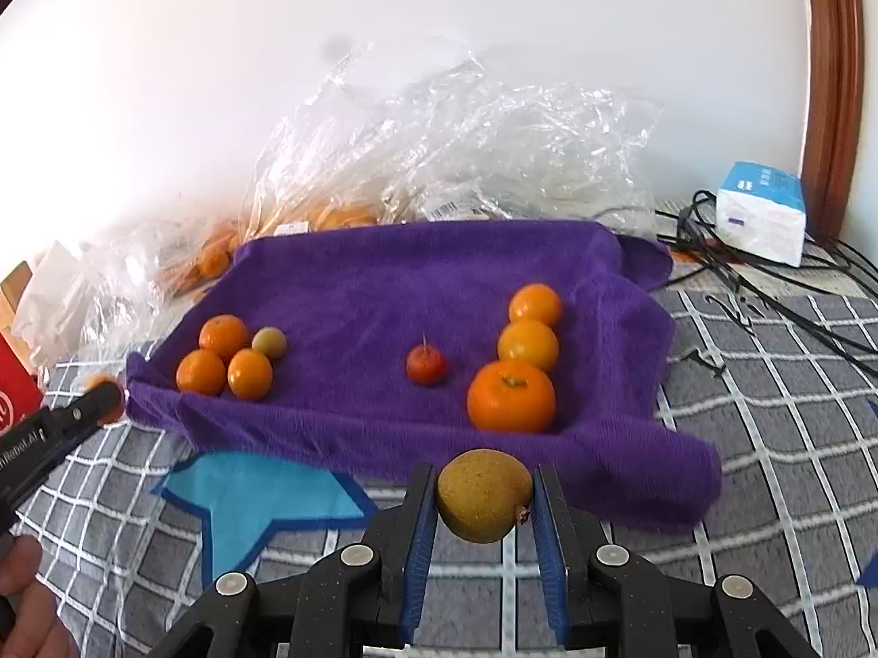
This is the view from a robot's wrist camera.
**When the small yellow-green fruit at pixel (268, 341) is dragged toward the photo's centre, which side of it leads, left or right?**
Right.

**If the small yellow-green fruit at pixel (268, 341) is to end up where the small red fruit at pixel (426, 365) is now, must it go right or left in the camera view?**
Right.

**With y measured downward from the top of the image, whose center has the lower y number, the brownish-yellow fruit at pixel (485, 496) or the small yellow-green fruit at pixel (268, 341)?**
The small yellow-green fruit.

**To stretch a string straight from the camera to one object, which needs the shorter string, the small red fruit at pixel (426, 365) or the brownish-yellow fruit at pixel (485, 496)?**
The brownish-yellow fruit.

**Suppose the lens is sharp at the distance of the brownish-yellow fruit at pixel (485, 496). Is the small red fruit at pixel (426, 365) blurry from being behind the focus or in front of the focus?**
Behind the focus.

